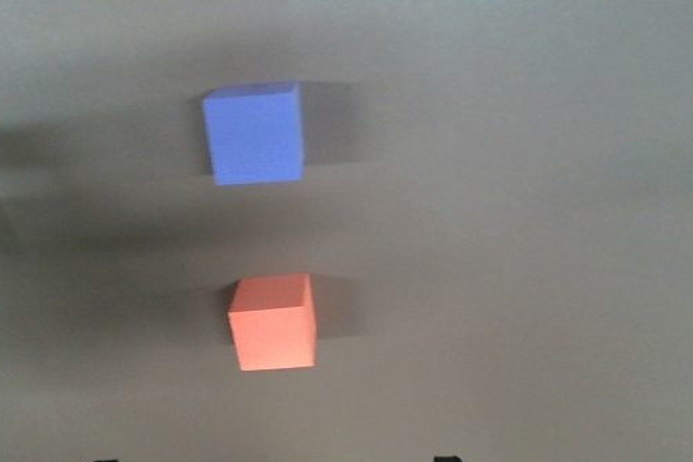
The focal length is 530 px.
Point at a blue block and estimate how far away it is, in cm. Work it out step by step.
Position in the image: (253, 119)
Opposite edges: (208, 136), (300, 130)
Span in the image = √((300 − 208)² + (136 − 130)²) = 92 px
Real span ≈ 6.3 cm
Depth = focal length × real span / span in the image = 530 × 6.3 / 92 = 36.3 cm
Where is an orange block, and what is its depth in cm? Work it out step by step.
Position in the image: (272, 316)
Opposite edges: (268, 277), (276, 368)
Span in the image = √((276 − 268)² + (368 − 277)²) = 91 px
Real span ≈ 7.9 cm
Depth = focal length × real span / span in the image = 530 × 7.9 / 91 = 46.0 cm
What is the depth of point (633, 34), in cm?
36.7
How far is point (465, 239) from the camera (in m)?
0.448
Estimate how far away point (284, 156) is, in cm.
36.0
